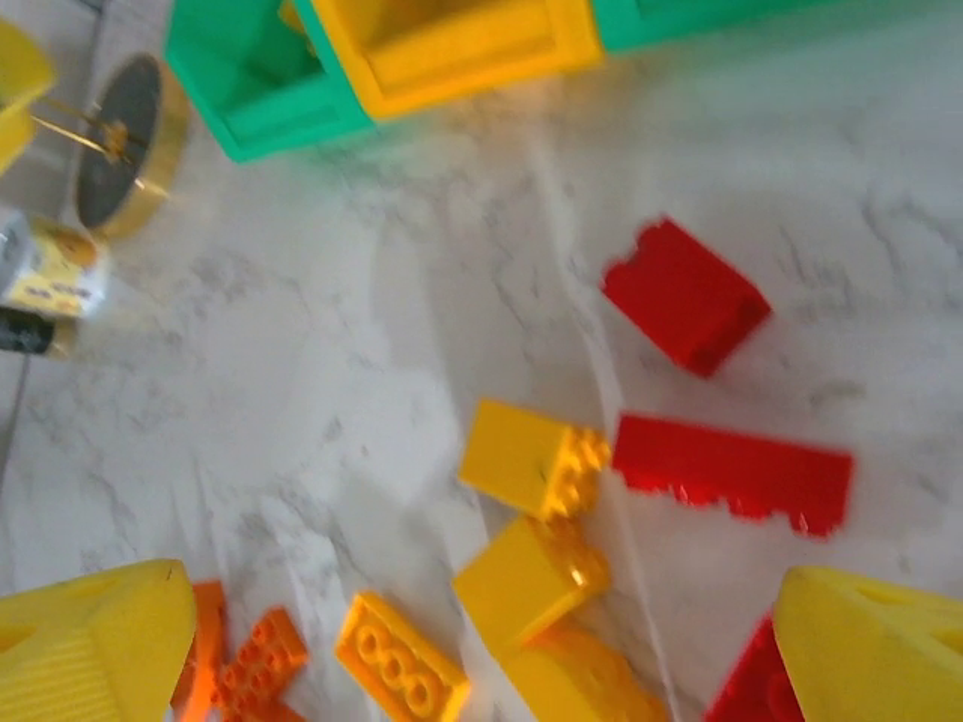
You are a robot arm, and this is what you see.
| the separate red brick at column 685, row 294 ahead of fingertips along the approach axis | 10.2 cm. |
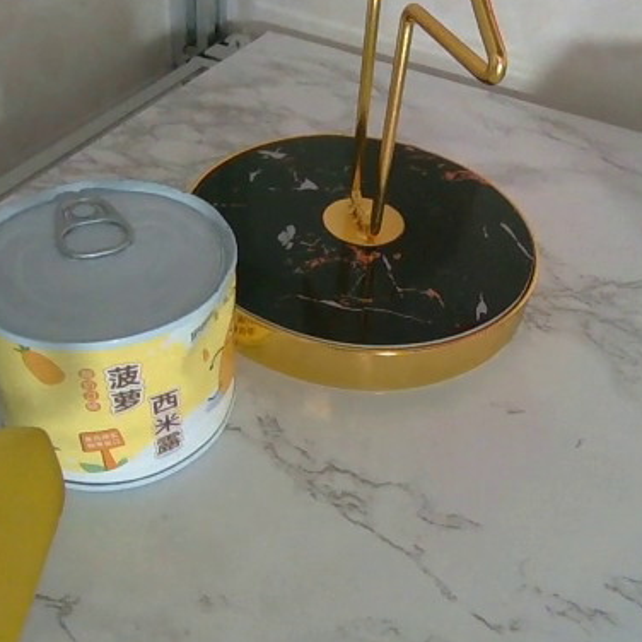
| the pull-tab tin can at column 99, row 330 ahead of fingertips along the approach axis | 6.7 cm. |
